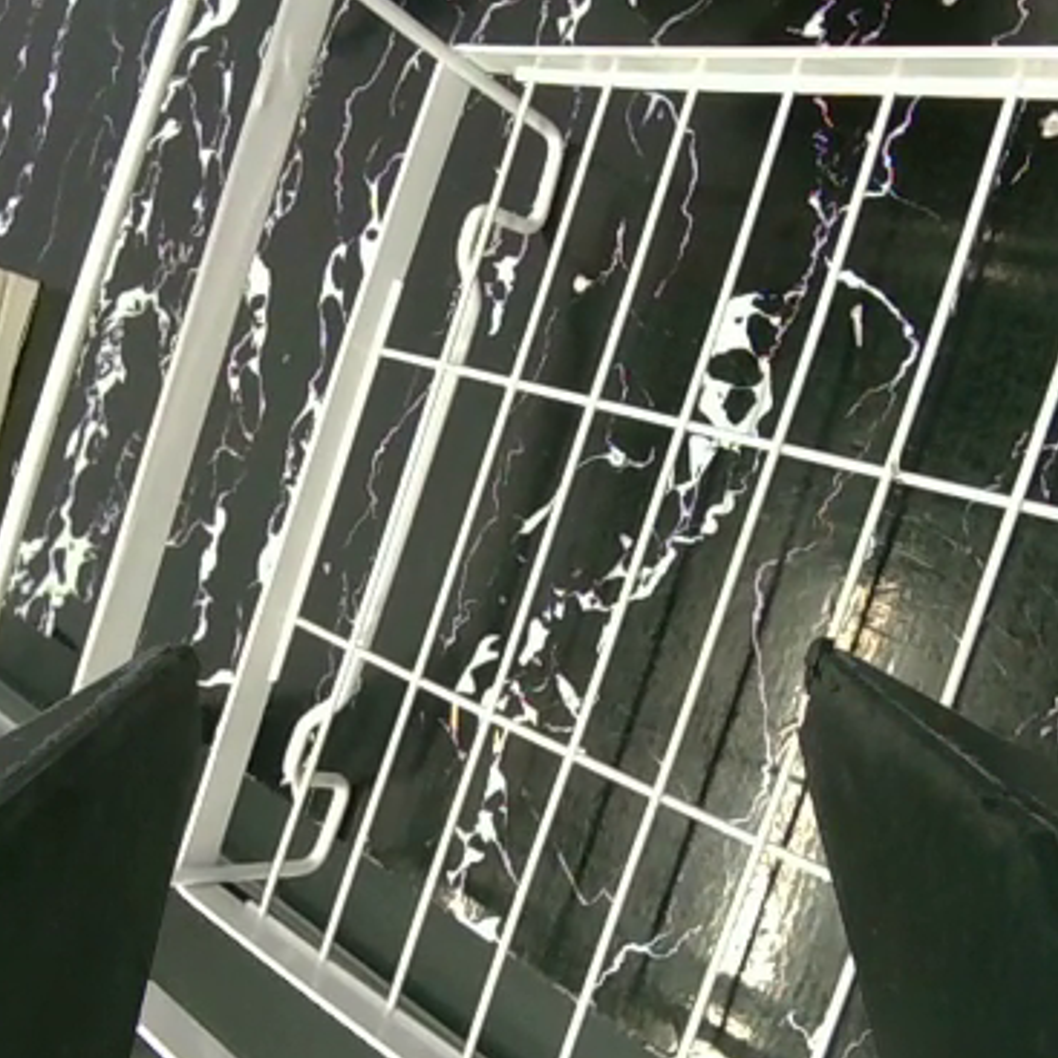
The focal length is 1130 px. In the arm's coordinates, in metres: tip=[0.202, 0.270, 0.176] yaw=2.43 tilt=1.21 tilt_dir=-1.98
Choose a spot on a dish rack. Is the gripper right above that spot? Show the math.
Dish rack: pixel (252, 880)
Going straight down, the gripper lands at: (904, 733)
Offset right in the picture ≈ -0.194 m
Offset up in the picture ≈ -0.039 m
Picture right, in the arm's axes = (cos(yaw), sin(yaw)) = (cos(2.43), sin(2.43)) = (-0.757, 0.653)
Picture up, in the arm's axes = (-sin(yaw), cos(yaw)) = (-0.653, -0.757)
Move = offset right × picture right + offset up × picture up = -0.194 × (-0.757, 0.653) + (-0.039) × (-0.653, -0.757) = (0.172, -0.097) m
Target = tip + move = (0.202, 0.270) + (0.172, -0.097) = (0.374, 0.173) m
Length of the move = √(0.172² + (-0.097)²) = 0.197 m
Lined up (within 0.02 m)? 0.197 ≥ 0.02, so no
